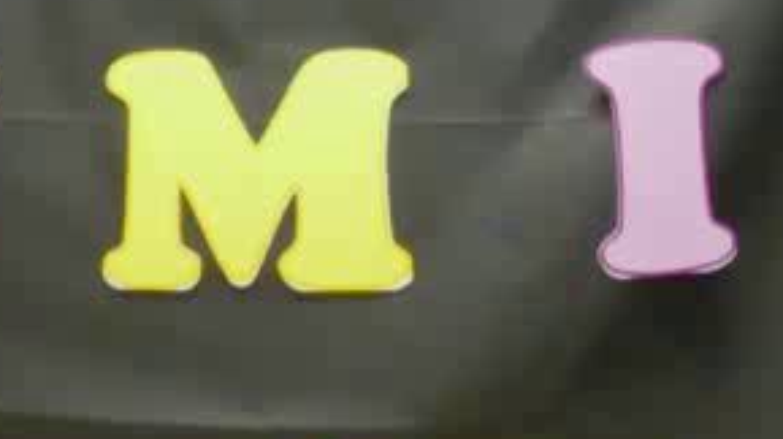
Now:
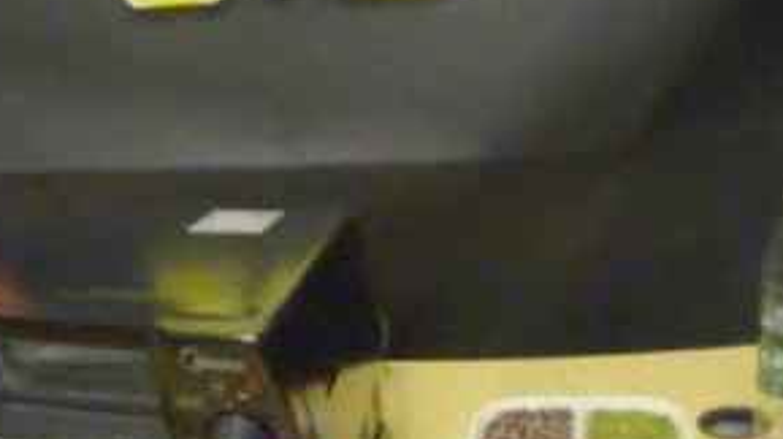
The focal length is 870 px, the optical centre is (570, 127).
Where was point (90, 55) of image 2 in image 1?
[74, 320]
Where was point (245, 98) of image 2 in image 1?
[213, 369]
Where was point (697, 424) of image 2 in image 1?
out of view
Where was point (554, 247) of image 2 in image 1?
out of view
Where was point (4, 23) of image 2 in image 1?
out of view
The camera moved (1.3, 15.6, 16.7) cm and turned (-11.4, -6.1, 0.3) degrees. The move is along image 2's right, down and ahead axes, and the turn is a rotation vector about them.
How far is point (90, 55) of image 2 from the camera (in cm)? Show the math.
Match in image 1: (74, 320)
Lens distortion: too large to triangulate
Depth ≈ 76.4 cm
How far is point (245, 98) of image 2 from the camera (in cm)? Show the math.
Match in image 1: (213, 369)
Lens distortion: too large to triangulate
Depth ≈ 78.8 cm
